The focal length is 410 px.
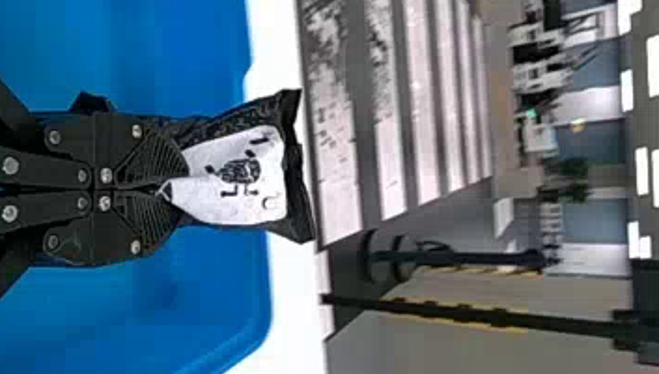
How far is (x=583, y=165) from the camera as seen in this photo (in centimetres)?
1019.3

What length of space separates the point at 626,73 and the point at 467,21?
6.733 m

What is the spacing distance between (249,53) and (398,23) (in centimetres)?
290.9

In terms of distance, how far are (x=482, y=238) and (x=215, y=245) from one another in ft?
17.772

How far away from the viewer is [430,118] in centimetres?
351.4

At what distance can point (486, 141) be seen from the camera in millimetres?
5896

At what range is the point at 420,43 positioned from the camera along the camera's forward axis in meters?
3.378

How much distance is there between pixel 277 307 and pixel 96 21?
0.981ft

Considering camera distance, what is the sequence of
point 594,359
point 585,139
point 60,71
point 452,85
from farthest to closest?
point 585,139 → point 452,85 → point 594,359 → point 60,71

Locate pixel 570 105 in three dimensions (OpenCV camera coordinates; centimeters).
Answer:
(595.2, -201.5, 1020.6)

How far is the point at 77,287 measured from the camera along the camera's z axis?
0.255m

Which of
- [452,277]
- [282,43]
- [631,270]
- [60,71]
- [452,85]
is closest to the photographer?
[60,71]

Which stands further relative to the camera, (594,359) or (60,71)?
(594,359)

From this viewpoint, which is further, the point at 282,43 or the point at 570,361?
the point at 570,361

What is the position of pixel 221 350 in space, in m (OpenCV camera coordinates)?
(-0.072, 0.109, 0.264)

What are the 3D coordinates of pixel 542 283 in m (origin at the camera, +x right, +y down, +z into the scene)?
(1.305, 0.592, 2.522)

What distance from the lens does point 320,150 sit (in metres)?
1.943

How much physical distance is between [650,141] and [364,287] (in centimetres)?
858.4

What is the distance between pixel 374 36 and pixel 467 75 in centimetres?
281.7

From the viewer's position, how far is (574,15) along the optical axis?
930.2 centimetres

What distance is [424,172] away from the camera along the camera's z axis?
3.320m

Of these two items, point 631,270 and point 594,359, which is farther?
point 594,359

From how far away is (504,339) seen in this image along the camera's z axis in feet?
6.875
